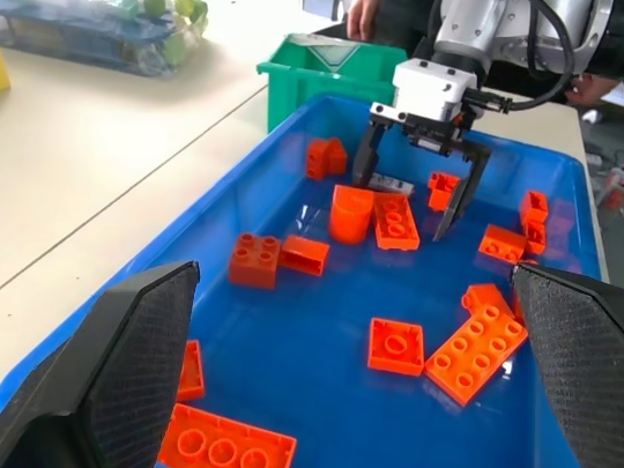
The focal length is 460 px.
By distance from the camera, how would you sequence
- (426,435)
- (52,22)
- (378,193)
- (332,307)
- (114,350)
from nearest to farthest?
(114,350) → (426,435) → (332,307) → (378,193) → (52,22)

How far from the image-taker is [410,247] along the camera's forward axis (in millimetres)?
329

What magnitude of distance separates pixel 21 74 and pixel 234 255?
404 millimetres

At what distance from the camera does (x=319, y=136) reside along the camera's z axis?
401 mm

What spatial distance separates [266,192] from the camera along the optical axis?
33.0 cm

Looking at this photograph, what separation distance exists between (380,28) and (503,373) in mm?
716

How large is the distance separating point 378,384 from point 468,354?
0.174 feet

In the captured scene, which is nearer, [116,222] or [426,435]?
[426,435]

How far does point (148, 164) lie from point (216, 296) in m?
0.174

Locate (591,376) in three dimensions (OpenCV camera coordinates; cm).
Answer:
(4.6, 2.4, 7.3)

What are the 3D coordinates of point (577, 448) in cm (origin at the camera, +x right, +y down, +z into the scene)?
(4.6, 3.7, 7.6)

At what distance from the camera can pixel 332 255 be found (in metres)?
0.318

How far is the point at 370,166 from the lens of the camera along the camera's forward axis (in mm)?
354

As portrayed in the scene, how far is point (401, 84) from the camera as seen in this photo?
310 millimetres

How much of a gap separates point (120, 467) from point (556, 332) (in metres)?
0.078

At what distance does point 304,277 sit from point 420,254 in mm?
90

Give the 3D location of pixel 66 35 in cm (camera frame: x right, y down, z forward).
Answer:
(-28.0, -22.7, 51.6)

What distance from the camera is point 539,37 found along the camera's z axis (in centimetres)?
31.9

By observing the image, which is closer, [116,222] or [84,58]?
[116,222]

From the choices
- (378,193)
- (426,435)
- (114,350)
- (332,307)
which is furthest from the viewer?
(378,193)

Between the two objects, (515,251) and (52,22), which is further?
(52,22)

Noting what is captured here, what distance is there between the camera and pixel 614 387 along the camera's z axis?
0.221 ft

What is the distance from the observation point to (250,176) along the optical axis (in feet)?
0.988
